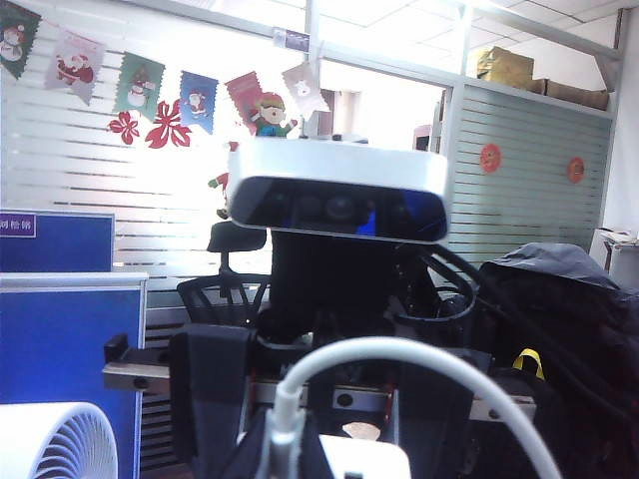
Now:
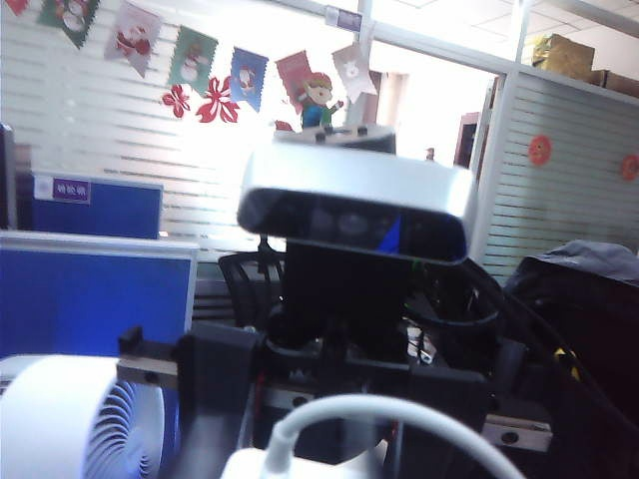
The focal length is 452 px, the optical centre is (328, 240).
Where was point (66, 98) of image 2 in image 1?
[6, 130]
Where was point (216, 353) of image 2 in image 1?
moved
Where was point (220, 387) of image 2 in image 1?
moved
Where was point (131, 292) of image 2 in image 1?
[77, 330]
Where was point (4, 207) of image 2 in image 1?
out of view
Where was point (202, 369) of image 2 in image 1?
moved
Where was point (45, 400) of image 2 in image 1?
out of view
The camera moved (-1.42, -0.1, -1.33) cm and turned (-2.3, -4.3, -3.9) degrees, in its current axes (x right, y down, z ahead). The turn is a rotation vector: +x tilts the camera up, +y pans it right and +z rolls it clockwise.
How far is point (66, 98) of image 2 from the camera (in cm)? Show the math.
In image 1: (6, 130)
Lens distortion: small
Without the rotation = (6, 130) rotated by (2.3, 4.3, 3.9) degrees = (60, 97)
Parallax in x = 60 - 66 = -6 px, too small to triangulate
Depth ≈ 169.1 cm
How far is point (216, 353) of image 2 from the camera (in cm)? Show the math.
In image 1: it moved, so can't triangulate
Depth ≈ 16.5 cm
